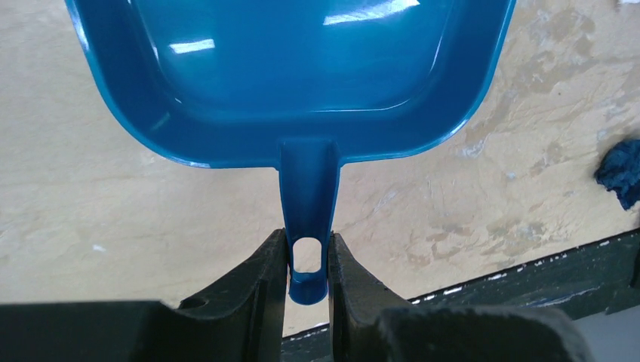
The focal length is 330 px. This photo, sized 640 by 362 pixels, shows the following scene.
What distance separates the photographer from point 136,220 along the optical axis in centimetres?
20.2

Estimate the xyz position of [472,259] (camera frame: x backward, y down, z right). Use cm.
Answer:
(-28.7, 6.7, 13.2)

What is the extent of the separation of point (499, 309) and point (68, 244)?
0.25 m

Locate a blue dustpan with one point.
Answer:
[302, 75]

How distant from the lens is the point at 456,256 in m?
0.28

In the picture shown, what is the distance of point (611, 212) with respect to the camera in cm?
29.5

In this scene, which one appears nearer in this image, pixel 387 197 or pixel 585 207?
pixel 387 197

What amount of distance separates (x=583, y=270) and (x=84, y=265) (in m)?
0.44

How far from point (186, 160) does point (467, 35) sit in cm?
9.9

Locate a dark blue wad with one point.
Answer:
[621,172]

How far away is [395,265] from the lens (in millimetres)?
271

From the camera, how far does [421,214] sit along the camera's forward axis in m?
0.25

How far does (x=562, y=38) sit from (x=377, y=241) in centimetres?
18.1

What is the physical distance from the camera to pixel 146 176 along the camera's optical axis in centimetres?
18.9

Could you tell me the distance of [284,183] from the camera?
11.5 cm

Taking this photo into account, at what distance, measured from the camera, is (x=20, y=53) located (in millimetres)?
149

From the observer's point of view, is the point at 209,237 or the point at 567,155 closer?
the point at 209,237

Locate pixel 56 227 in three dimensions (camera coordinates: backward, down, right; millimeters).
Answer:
(-194, 26, -162)

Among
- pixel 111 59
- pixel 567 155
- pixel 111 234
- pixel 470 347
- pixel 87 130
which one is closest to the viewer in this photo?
pixel 470 347
